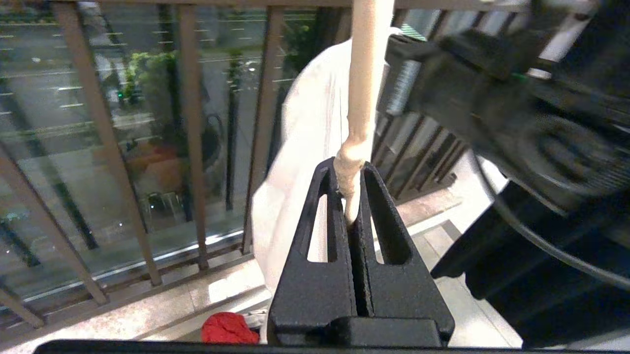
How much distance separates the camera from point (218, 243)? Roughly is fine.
Approximately 931 mm.
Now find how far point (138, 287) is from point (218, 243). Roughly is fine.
Approximately 230 mm.
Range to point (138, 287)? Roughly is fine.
Approximately 838 mm.
